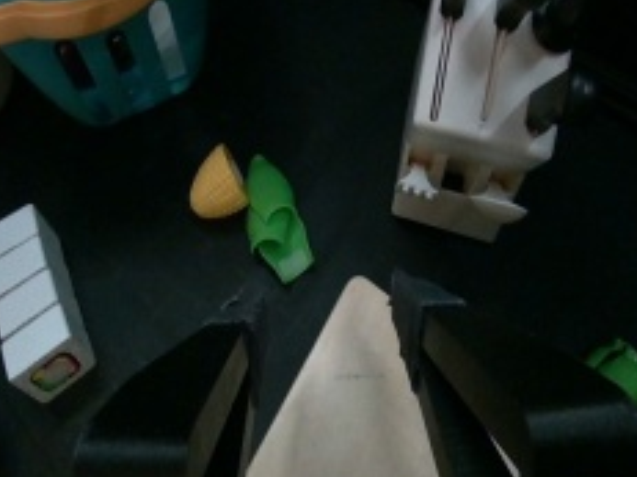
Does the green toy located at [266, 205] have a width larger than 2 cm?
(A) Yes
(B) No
(A) Yes
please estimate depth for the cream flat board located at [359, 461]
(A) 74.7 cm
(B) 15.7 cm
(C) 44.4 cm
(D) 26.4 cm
(B) 15.7 cm
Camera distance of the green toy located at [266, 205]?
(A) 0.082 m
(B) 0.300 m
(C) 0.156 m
(B) 0.300 m
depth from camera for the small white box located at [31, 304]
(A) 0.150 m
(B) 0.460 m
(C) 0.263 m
(C) 0.263 m
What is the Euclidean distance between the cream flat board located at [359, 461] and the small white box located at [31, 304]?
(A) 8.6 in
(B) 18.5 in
(A) 8.6 in
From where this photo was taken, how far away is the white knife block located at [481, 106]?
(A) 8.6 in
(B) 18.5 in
(A) 8.6 in
